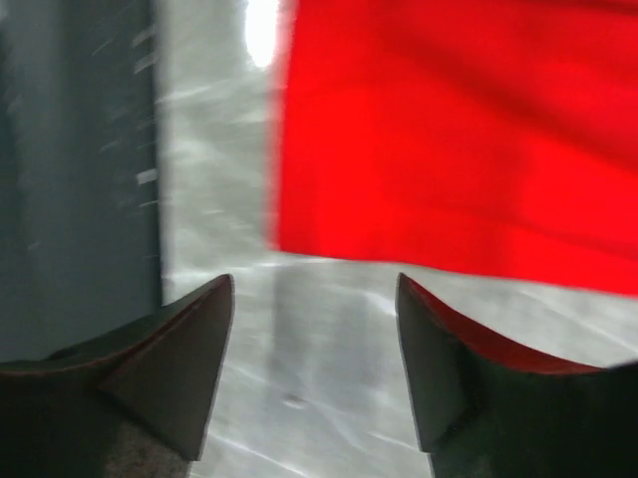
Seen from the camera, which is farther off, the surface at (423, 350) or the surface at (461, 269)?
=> the surface at (461, 269)
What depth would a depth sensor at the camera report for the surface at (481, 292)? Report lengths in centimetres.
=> 20.7 centimetres
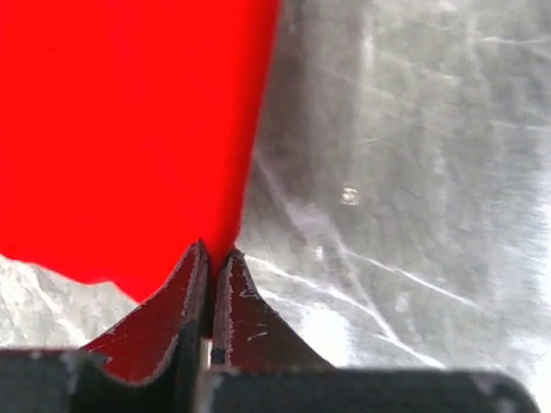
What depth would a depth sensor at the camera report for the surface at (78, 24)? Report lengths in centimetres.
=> 25.2 centimetres
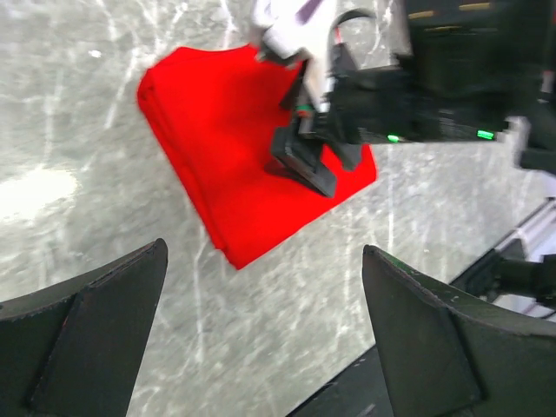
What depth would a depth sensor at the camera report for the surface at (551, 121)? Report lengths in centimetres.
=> 18.3 centimetres
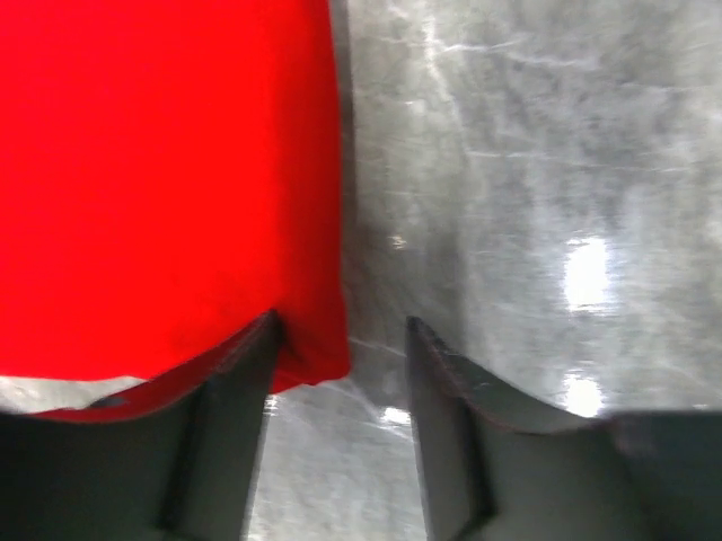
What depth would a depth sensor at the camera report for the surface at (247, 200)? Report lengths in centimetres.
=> 15.0 centimetres
